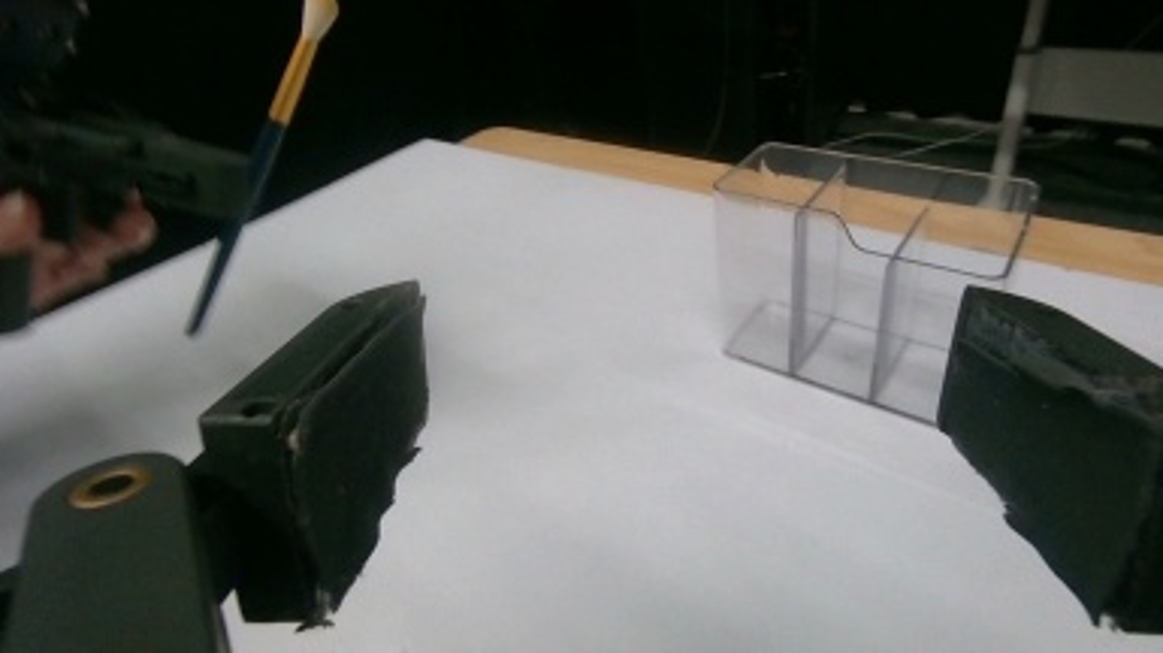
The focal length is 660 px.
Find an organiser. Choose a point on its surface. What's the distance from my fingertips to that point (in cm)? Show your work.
Where the fingertips would meet: pixel (669, 328), depth ≈ 11.2 cm
Organiser: pixel (856, 249), depth ≈ 27.9 cm
Ahead = object depth − fingertip depth = 27.9 − 11.2 = 16.7 cm
Right of the fingertips ≈ 9.3 cm
Down from the fingertips ≈ -2.4 cm
Straight-line distance = √(ahead² + right² + down²) = √(16.7² + 9.3² + (-2.4)²) = 19.3 cm
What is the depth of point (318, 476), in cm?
6.7
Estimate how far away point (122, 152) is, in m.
0.253
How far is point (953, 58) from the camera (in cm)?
191.1
